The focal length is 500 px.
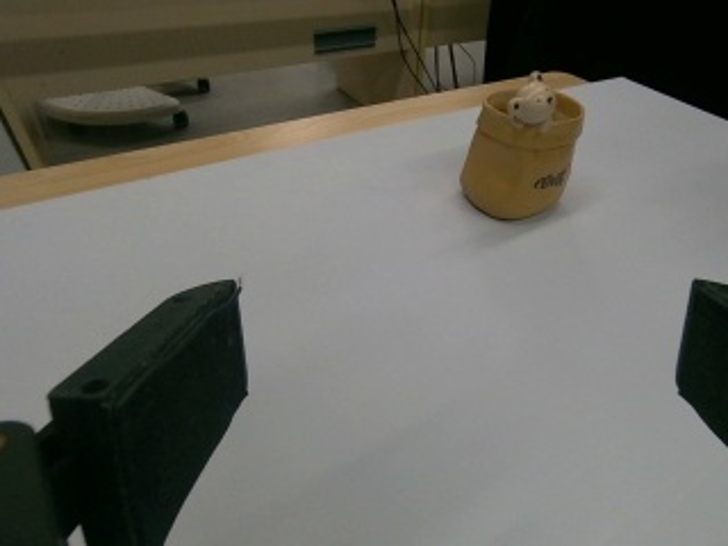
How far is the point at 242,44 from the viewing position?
1.45 meters

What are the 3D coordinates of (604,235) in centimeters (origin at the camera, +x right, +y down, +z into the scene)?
(18.3, -2.9, 36.0)

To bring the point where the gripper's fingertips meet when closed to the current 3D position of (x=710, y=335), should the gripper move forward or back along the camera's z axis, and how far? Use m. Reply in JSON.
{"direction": "back", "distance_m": 0.031}

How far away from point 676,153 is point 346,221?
1.156 ft

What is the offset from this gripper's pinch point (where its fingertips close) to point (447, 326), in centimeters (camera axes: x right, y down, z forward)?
(2.9, 2.4, 17.7)

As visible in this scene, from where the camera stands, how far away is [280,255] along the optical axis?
0.34 metres

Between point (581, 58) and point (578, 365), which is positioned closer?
point (578, 365)

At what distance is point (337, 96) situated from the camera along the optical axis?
2174 millimetres

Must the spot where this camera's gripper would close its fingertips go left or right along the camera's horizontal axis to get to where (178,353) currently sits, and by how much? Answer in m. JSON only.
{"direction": "left", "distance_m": 0.047}

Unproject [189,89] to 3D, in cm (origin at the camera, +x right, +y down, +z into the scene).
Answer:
(-73.1, -77.7, 216.3)

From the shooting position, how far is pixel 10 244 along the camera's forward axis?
344mm

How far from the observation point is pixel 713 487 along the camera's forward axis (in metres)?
0.21

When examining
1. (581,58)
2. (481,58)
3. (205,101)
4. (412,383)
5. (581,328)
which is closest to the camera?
(412,383)

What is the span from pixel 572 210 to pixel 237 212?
0.26 metres

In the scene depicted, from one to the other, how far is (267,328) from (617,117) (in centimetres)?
47.4

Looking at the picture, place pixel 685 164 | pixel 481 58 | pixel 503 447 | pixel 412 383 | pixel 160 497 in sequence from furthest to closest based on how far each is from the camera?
pixel 481 58 → pixel 685 164 → pixel 412 383 → pixel 503 447 → pixel 160 497

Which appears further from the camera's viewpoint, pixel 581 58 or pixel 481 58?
pixel 481 58

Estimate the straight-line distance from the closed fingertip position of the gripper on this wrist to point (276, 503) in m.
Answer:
0.14

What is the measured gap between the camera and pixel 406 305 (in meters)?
0.30

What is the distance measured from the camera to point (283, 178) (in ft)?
1.37

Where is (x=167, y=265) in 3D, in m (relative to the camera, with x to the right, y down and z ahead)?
(-0.126, -0.005, 0.330)

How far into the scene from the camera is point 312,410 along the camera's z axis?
24.5 cm

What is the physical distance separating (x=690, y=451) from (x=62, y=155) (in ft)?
6.33

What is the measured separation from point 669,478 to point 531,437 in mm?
65

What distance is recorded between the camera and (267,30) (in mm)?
1454

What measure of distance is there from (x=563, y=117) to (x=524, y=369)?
21.6 cm

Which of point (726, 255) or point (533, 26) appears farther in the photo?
point (533, 26)
